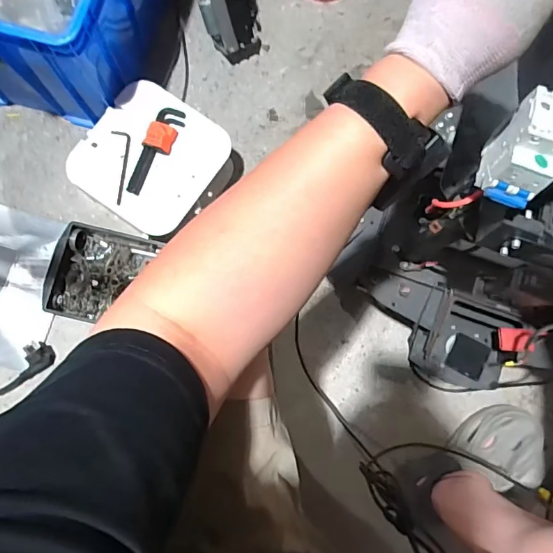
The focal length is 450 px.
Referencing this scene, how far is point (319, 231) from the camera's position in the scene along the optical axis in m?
0.284

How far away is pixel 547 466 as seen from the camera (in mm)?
870

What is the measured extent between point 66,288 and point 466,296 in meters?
0.713

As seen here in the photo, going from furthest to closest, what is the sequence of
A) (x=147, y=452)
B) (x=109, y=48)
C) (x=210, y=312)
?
(x=109, y=48) → (x=210, y=312) → (x=147, y=452)

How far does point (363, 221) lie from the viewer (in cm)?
76.1

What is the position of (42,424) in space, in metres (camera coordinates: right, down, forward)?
(-0.105, 0.066, 0.199)

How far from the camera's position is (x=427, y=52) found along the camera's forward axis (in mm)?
273

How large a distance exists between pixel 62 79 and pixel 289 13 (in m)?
0.522

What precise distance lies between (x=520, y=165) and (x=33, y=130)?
941mm

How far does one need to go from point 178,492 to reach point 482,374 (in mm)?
700

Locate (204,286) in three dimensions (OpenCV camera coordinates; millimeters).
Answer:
(-43, 6, 266)

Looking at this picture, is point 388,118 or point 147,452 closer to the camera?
point 147,452

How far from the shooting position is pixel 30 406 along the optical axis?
21.2 cm

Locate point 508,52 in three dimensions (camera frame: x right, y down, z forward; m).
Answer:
(0.142, -0.137, 0.274)

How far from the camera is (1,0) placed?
661mm

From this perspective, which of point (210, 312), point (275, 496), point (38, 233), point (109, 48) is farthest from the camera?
point (38, 233)

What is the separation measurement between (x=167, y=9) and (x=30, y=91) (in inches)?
13.57

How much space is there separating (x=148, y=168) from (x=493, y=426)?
0.771 meters

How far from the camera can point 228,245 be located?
275 millimetres

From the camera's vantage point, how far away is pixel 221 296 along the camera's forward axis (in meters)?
0.263

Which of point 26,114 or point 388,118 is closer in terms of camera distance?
point 388,118

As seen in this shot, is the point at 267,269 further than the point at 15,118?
No

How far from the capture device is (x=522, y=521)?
0.615 m
